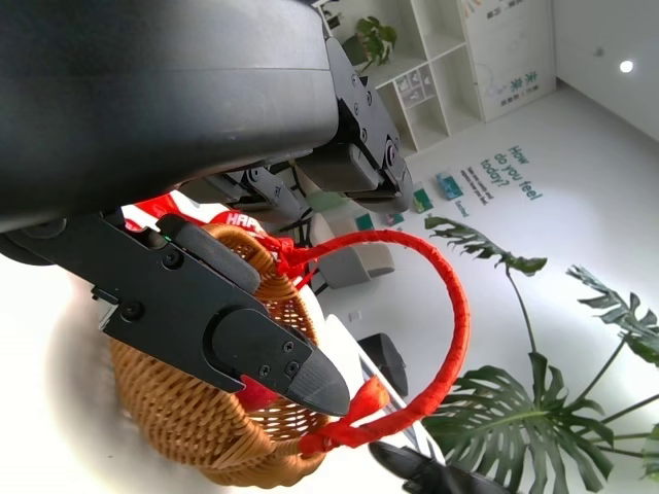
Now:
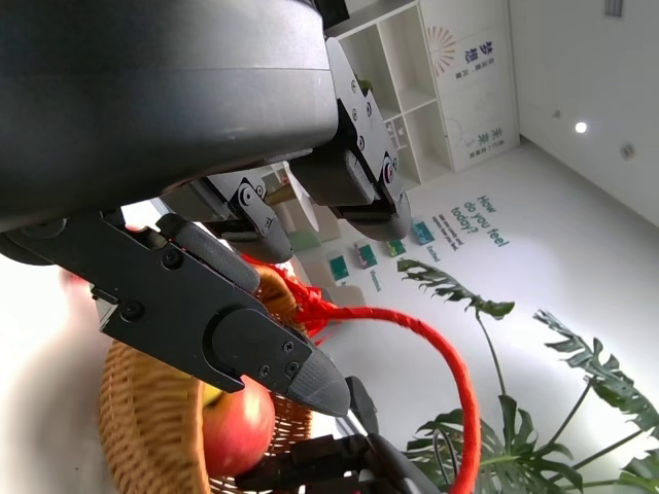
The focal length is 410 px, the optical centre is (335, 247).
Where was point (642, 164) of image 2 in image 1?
out of view
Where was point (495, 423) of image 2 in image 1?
[525, 379]
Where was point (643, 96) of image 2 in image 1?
out of view
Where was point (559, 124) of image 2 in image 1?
[602, 63]
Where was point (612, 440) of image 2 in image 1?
[645, 395]
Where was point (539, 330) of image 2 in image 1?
[571, 285]
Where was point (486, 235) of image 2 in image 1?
[518, 188]
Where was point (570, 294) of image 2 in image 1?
[607, 248]
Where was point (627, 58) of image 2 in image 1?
out of view
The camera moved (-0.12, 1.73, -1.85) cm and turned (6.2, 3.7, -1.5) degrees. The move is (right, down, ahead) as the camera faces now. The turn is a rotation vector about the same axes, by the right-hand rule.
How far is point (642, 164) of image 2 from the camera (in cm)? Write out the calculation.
In image 1: out of view, so can't triangulate
Estimated depth: about 274.3 cm
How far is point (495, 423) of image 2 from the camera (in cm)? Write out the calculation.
In image 1: (525, 379)
Lens distortion: small
Without the rotation = (525, 379) rotated by (-6.2, -3.7, 1.5) degrees = (497, 430)
Disparity in y = 430 - 423 = 7 px, too small to triangulate
Estimated depth: about 246.5 cm
